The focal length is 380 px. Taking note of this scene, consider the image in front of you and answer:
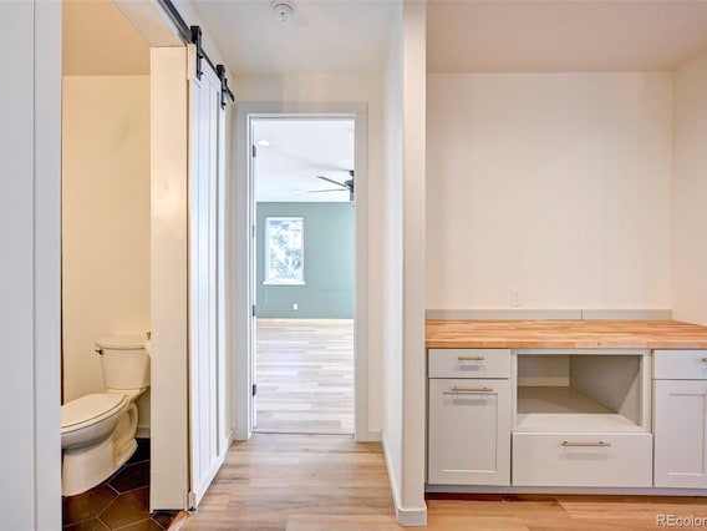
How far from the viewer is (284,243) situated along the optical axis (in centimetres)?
830

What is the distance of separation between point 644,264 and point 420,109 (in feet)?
6.66

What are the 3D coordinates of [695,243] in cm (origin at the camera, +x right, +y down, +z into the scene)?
(216, -14, 251)

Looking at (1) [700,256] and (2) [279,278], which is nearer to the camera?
(1) [700,256]

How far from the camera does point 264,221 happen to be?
8208mm

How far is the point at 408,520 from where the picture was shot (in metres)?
1.86

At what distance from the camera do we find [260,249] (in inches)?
323

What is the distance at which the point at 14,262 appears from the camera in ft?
2.57

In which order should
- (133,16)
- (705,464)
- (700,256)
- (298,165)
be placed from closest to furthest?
(133,16), (705,464), (700,256), (298,165)

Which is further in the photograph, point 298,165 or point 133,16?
point 298,165

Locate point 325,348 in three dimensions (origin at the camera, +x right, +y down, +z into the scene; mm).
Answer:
(-436, 1256, 5760)

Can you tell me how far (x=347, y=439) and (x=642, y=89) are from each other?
317 centimetres

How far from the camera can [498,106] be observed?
2658 mm

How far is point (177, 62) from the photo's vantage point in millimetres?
1806

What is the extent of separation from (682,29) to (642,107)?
21.9 inches

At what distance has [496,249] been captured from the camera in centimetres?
268

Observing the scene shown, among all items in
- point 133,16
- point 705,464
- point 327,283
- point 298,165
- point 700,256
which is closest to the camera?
point 133,16

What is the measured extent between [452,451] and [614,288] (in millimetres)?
1643

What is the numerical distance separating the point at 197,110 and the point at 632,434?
2845mm

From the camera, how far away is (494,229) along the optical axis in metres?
2.68

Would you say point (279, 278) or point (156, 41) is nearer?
point (156, 41)

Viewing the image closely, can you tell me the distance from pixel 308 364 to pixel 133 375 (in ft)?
8.46

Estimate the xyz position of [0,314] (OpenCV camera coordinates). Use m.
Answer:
(-0.73, 0.10, 0.75)
